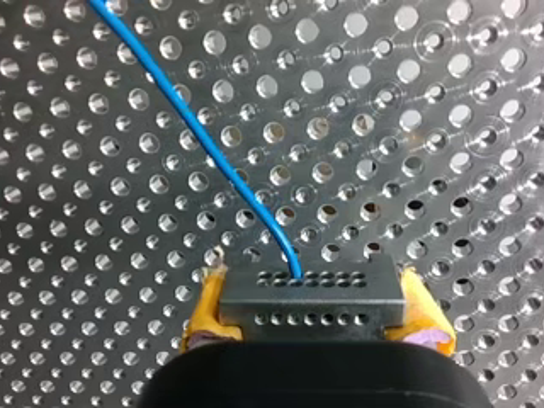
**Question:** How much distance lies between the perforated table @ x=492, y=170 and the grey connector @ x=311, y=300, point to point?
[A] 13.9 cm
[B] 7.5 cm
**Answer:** A

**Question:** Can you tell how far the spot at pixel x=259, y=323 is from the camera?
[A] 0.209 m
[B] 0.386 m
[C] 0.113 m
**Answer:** C

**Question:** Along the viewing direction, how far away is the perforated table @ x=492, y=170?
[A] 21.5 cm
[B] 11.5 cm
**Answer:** A

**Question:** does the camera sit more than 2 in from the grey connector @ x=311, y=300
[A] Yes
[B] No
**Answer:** A

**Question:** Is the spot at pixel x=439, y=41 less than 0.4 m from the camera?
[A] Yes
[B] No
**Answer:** A

